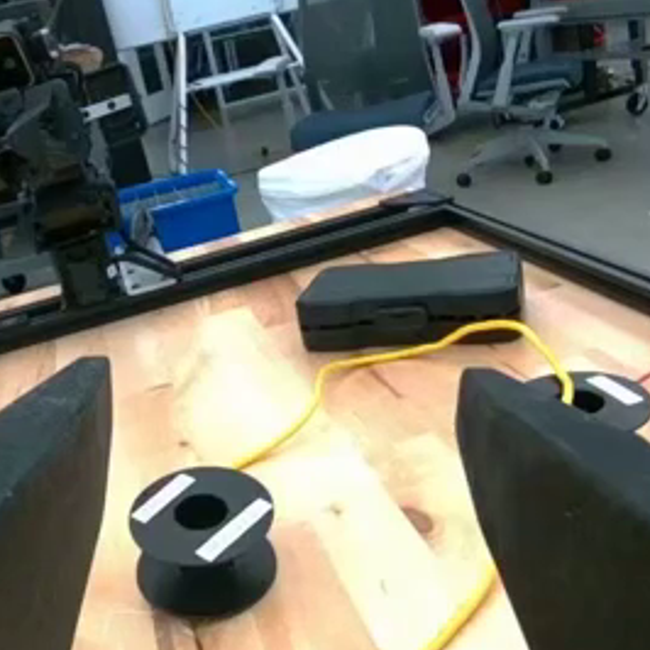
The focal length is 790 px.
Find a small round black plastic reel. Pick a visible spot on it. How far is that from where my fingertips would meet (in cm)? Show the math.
Where the fingertips would meet: pixel (294, 395), depth: about 10.9 cm
Small round black plastic reel: pixel (204, 509), depth: about 37.9 cm
Forward = object depth - fingertip depth = 37.9 - 10.9 = 27.0 cm
Right of the fingertips: about -1.7 cm
Down from the fingertips: about 10.0 cm
Straight-line distance = sqrt(forward^2 + right^2 + down^2) = sqrt(27.0^2 + (-1.7)^2 + 10.0^2) = 28.8 cm
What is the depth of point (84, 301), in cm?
76.2
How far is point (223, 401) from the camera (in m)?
0.554
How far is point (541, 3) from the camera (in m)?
3.909
